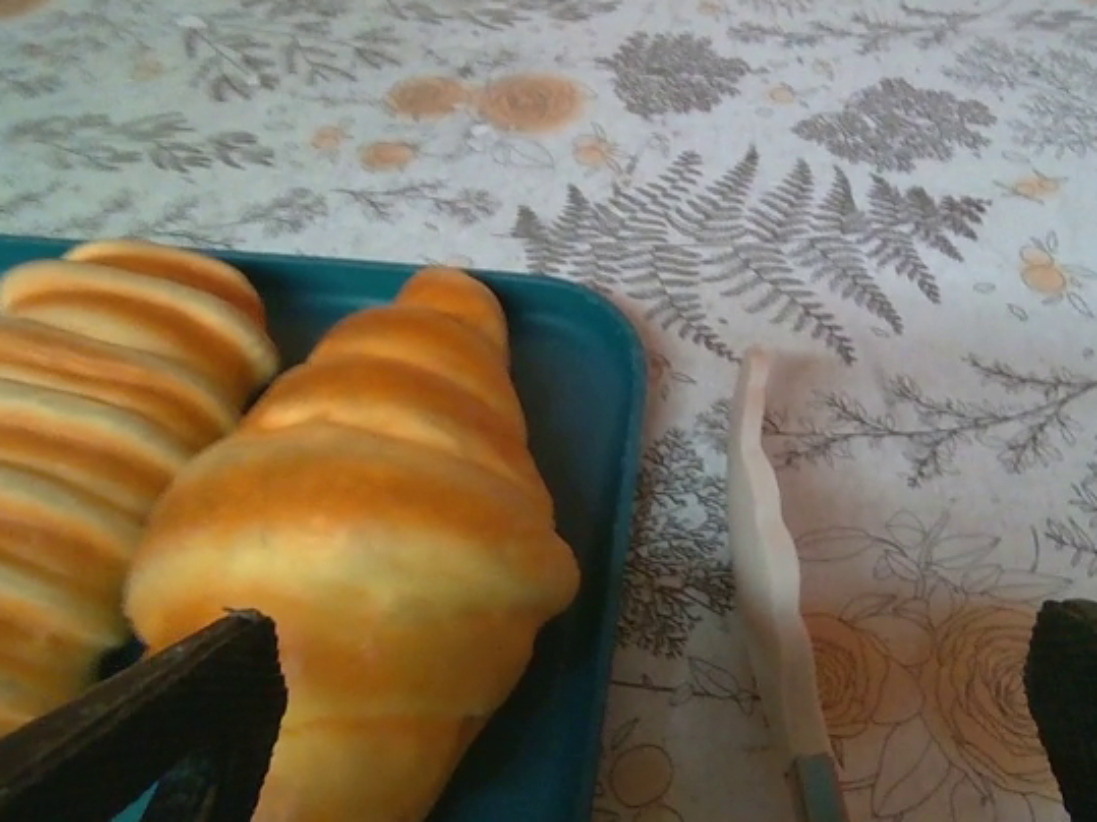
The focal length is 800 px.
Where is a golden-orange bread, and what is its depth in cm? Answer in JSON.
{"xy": [375, 507], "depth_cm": 13.0}
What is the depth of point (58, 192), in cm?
27.1
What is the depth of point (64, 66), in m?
0.32
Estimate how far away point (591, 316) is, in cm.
21.6
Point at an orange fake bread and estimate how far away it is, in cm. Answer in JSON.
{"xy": [125, 359], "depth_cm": 16.7}
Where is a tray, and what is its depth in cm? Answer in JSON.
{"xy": [520, 796], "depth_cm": 14.9}
